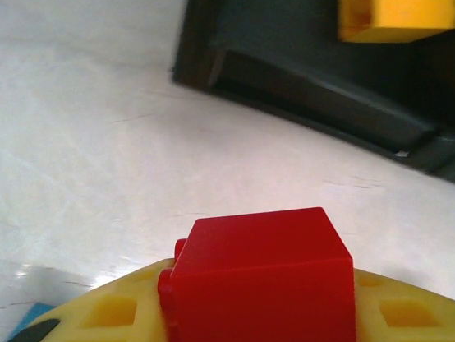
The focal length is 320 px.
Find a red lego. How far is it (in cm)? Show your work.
Pixel: (258, 284)
Edge pixels: (158, 287), (353, 282)
Apparent span = √((353 − 158)² + (287 − 282)²) = 195 px
Actual span ≈ 4.1 cm
Depth = focal length × actual span ÷ apparent span = 320 × 4.1 ÷ 195 = 6.7 cm
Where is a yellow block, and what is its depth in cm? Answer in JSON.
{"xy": [391, 2], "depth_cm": 13.0}
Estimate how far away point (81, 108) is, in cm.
14.2
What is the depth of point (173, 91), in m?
0.149
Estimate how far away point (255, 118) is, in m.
0.159
